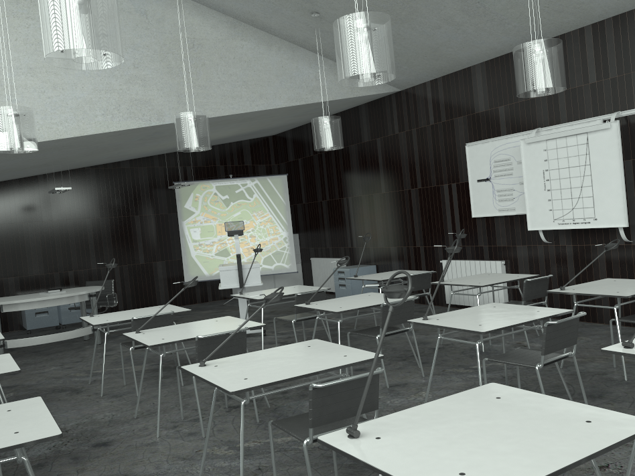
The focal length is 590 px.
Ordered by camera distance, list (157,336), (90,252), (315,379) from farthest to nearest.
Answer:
(90,252)
(315,379)
(157,336)

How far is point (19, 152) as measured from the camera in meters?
5.44

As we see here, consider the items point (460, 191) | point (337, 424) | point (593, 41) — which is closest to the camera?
point (337, 424)

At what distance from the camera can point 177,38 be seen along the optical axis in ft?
23.4

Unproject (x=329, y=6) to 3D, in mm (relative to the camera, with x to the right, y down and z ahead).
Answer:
(144, -2699, 6899)

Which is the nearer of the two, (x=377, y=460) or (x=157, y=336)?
(x=377, y=460)

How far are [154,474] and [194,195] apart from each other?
24.4 feet

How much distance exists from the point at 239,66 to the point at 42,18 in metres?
5.01

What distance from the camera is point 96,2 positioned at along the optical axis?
2677 millimetres

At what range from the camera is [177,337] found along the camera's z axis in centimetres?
422

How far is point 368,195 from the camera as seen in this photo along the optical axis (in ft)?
32.3

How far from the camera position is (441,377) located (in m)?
5.01

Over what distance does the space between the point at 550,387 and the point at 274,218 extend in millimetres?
6859

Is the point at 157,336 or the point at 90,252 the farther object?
the point at 90,252

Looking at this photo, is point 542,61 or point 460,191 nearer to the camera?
point 542,61

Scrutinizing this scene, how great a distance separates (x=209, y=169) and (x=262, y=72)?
4147 millimetres

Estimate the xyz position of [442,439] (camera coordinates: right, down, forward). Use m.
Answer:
(0.41, 0.67, 1.97)

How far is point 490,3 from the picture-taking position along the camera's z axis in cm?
633

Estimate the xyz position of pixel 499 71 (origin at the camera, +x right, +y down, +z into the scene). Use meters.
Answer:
(2.28, -2.08, 7.44)

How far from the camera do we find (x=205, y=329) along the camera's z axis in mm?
4463

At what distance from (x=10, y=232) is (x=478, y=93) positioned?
757 cm

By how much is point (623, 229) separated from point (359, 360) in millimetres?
4409

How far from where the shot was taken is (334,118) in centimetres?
694
